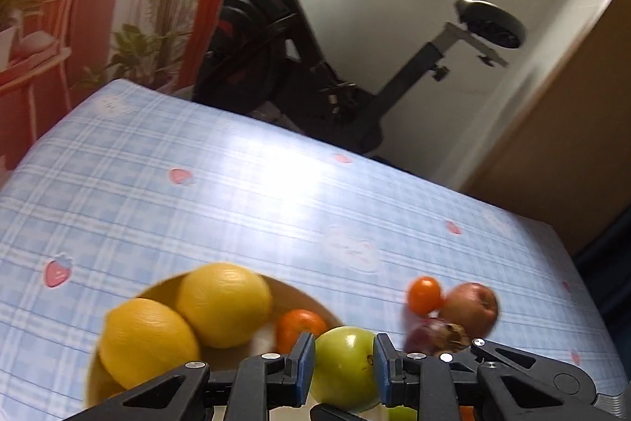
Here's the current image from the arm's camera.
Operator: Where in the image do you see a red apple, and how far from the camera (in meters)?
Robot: (469, 309), 0.291m
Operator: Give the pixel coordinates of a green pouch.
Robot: Can't see any green pouch.
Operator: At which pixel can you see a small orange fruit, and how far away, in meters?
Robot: (424, 295), 0.310m
